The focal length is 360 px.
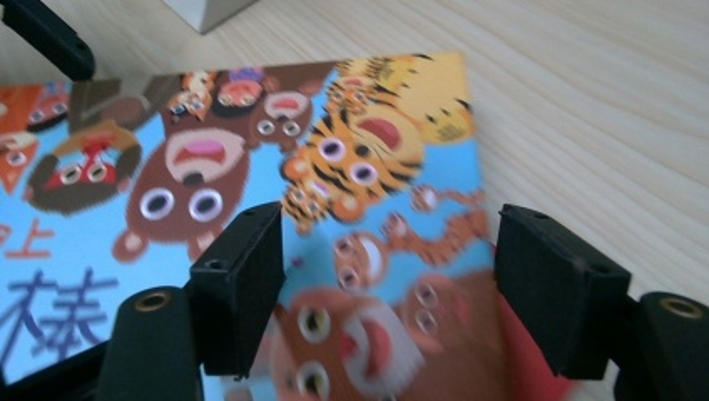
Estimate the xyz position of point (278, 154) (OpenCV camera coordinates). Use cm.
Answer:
(-2.7, -1.6, 12.8)

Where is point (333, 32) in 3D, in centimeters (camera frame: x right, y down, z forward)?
(-1.2, -9.6, 20.6)

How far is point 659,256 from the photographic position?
0.12m

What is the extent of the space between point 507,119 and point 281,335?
12.9cm

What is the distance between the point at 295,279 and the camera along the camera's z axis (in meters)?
0.10

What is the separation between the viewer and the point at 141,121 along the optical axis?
5.68 inches

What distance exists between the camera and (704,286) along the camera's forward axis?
4.63 inches

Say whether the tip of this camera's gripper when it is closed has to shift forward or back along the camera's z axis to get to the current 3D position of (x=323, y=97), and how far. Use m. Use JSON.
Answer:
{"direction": "forward", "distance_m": 0.026}

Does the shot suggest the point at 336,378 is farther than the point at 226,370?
Yes

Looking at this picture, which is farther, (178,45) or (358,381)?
(178,45)

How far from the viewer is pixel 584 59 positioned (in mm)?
170

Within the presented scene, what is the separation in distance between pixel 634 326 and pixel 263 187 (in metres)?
0.10

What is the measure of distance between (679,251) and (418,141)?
0.10 m

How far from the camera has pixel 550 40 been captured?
179mm

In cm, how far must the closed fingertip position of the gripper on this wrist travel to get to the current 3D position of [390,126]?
3.6

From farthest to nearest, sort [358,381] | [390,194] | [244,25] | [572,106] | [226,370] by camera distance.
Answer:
1. [244,25]
2. [572,106]
3. [390,194]
4. [358,381]
5. [226,370]

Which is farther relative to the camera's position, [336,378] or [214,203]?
[214,203]

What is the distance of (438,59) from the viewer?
137mm

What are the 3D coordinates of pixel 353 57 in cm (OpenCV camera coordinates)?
(0.0, -7.6, 19.4)

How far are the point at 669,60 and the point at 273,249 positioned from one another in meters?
0.19

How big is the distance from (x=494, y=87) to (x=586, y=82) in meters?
0.04

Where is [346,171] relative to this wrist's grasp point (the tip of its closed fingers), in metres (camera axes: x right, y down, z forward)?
(-0.011, -0.016, 0.009)

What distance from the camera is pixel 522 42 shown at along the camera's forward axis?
0.18 metres

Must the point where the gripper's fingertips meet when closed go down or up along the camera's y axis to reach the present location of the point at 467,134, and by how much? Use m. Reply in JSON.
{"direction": "up", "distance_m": 0.029}

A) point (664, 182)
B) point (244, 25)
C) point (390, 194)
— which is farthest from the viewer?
point (244, 25)

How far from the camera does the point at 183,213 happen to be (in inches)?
4.77

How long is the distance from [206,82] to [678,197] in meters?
0.19
